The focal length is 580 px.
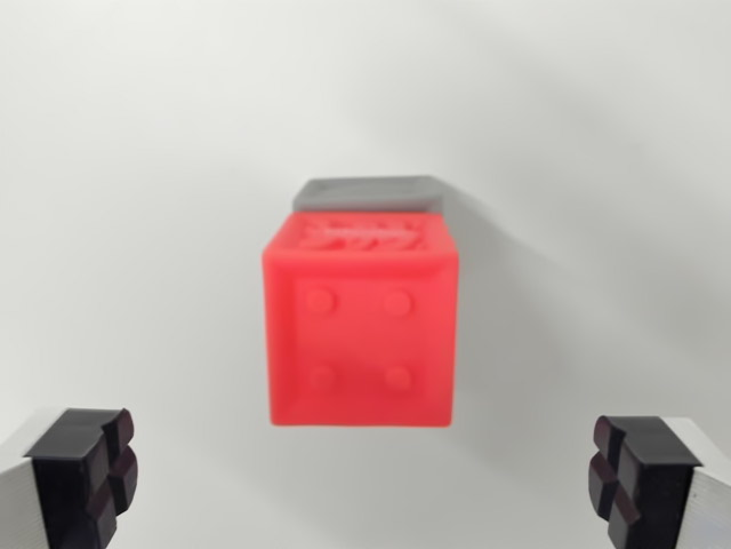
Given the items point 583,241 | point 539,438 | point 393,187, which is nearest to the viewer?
point 393,187

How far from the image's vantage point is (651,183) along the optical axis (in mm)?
257

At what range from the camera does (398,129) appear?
0.250 meters

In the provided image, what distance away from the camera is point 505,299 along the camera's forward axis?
272 mm

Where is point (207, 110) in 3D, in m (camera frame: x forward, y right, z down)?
(0.247, -0.071, -0.070)

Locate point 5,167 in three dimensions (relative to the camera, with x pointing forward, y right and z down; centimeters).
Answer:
(25.2, -16.0, -4.7)

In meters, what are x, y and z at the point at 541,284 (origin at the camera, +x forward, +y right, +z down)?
(0.270, 0.078, 0.004)

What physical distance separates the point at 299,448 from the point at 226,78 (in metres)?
0.179

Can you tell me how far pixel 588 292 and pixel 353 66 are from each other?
0.483 feet

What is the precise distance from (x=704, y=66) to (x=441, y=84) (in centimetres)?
11.0

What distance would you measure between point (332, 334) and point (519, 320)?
0.452 feet

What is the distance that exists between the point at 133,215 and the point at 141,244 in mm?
13

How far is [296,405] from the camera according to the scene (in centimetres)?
16.8

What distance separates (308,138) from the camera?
25.1cm

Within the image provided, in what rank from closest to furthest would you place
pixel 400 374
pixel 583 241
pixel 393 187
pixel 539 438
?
1. pixel 400 374
2. pixel 393 187
3. pixel 583 241
4. pixel 539 438

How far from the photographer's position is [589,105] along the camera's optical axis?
0.248 metres

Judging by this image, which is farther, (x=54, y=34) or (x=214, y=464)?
(x=214, y=464)

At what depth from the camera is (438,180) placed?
25.6 cm

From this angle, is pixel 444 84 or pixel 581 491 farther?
pixel 581 491

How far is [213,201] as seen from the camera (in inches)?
10.14

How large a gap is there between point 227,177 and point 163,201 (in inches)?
1.21

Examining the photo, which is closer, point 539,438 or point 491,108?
point 491,108

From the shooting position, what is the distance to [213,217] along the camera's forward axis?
260 mm
